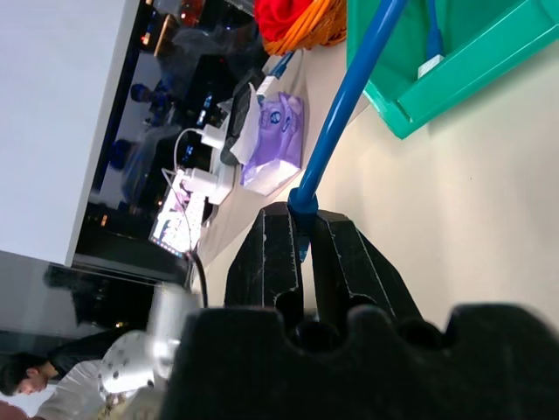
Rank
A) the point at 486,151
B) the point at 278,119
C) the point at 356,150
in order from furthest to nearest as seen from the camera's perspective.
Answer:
the point at 278,119 > the point at 356,150 > the point at 486,151

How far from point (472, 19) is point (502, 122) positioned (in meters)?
0.096

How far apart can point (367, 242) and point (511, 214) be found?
14.6cm

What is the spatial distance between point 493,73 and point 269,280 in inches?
7.65

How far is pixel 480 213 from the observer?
0.649 feet

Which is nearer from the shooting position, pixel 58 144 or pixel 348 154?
pixel 348 154

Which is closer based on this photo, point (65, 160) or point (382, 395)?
point (382, 395)

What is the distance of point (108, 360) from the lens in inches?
14.04

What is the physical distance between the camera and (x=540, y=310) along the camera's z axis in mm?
158

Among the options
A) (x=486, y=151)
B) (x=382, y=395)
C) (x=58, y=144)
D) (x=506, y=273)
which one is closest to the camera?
(x=382, y=395)

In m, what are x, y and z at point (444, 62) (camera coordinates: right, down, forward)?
(0.101, -0.085, 0.200)

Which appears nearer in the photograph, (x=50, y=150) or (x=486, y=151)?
(x=486, y=151)

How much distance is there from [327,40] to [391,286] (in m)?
0.409

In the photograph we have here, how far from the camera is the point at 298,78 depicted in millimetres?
521

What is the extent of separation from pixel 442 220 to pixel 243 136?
29.7 centimetres

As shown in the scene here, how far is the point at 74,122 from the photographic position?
951 millimetres

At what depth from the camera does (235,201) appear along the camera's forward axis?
61.1 centimetres

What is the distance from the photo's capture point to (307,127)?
0.444 meters

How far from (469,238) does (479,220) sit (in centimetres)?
1.1

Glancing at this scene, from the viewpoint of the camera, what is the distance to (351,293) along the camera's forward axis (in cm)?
6.7

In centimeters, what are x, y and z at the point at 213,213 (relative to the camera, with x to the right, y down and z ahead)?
(-12.4, 1.2, 71.5)

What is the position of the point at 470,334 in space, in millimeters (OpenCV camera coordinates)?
(32, 20, 55)

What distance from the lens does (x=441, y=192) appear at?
22.7cm
